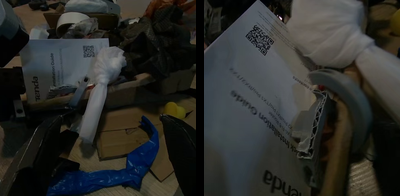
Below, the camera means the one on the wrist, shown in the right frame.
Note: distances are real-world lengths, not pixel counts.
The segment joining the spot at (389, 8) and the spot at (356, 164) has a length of 21.0 cm.
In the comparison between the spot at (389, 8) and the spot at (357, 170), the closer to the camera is the spot at (357, 170).
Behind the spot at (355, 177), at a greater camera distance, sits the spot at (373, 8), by 11.5 cm.
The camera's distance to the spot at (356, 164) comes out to 12.1 cm.
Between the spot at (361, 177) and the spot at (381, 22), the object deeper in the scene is the spot at (381, 22).
